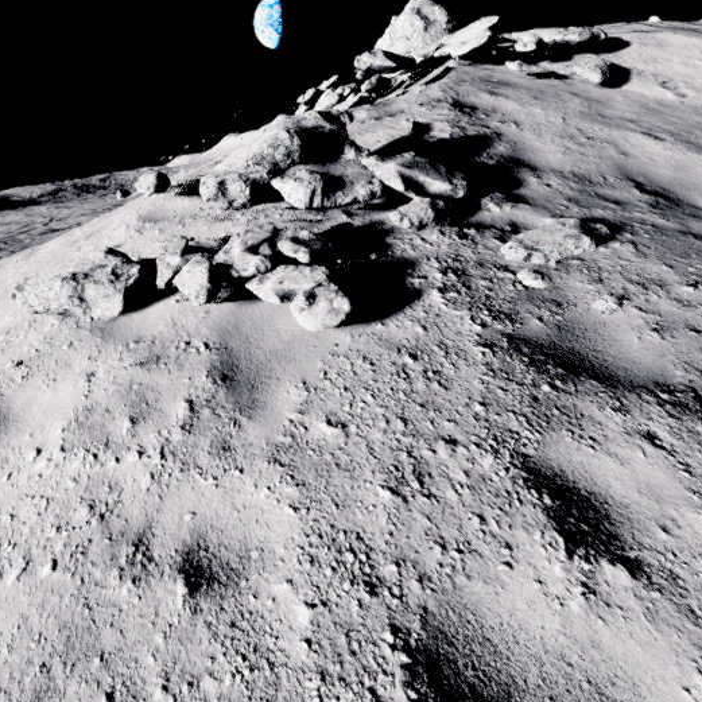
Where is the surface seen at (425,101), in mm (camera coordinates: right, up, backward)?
(1443, 4902, -8356)

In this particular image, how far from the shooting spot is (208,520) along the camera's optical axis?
8.22ft

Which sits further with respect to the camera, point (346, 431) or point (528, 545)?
point (346, 431)

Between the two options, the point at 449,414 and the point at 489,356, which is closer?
the point at 449,414

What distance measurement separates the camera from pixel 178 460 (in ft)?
9.33

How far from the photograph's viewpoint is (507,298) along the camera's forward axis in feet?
12.5

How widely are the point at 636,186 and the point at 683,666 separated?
18.9 feet

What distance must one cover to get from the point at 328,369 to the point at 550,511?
1.71 meters

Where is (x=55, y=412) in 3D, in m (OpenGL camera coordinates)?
(-2.33, -0.48, -3.35)

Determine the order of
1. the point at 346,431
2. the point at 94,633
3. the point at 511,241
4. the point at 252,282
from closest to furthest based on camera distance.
the point at 94,633, the point at 346,431, the point at 252,282, the point at 511,241

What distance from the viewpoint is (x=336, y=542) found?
7.66ft

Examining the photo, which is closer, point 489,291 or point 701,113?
point 489,291

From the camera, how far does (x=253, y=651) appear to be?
2015 mm

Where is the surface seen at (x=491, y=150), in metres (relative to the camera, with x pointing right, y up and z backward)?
(2.13, 3.07, -6.55)

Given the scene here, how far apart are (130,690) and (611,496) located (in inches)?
101

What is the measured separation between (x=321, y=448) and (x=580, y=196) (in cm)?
495

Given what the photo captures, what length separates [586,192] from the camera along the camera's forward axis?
5.66m

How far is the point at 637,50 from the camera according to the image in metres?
11.3

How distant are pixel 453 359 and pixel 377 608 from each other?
180cm

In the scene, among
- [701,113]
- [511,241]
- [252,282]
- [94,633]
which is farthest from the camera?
[701,113]

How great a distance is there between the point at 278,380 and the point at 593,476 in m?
2.13

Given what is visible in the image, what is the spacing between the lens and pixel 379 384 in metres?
3.16

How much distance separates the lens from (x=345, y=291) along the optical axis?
4070mm
